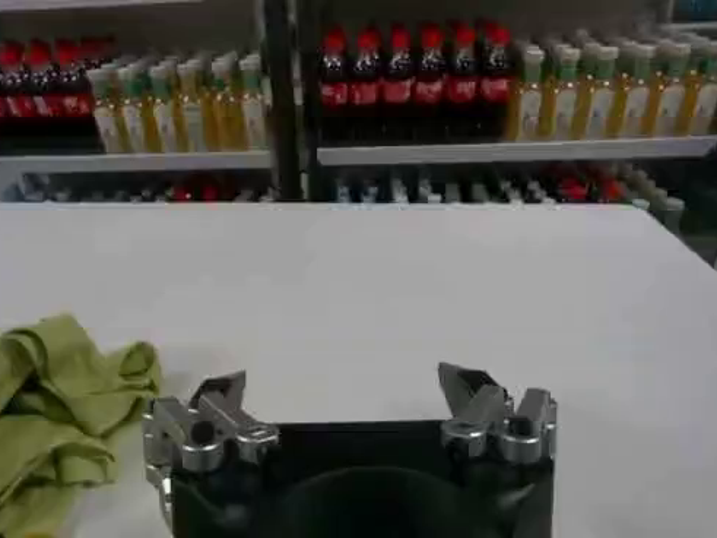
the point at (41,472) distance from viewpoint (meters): 0.276
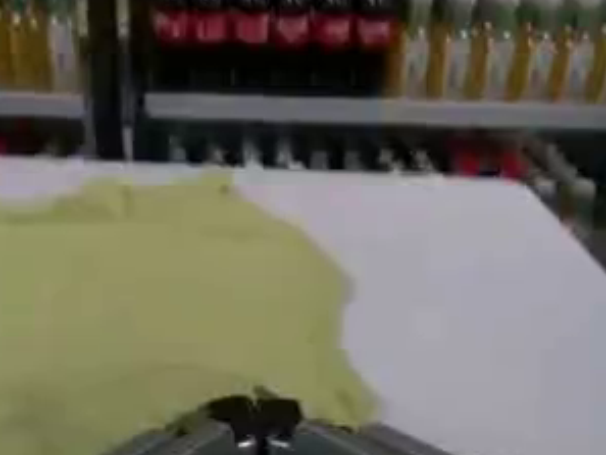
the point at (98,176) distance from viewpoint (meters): 0.694
